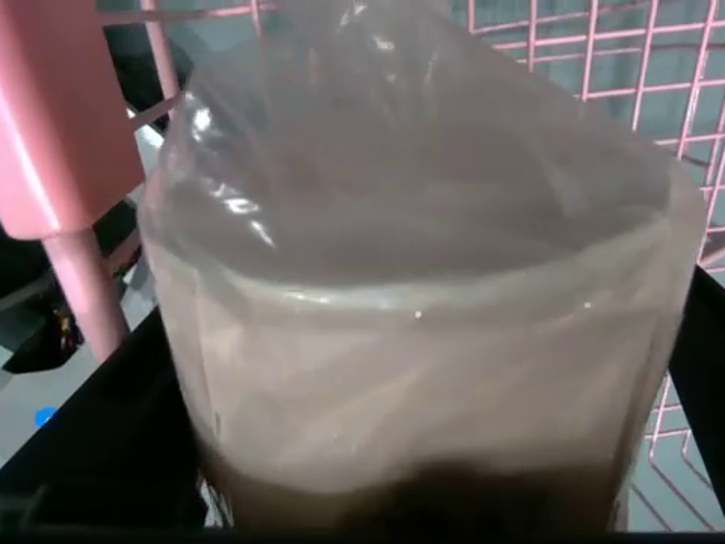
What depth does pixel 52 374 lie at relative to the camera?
2.179ft

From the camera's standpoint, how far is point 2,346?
2.572ft

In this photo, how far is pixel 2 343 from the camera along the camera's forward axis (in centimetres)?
76.6

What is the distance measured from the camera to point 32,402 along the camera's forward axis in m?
0.677

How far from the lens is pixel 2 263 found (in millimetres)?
619
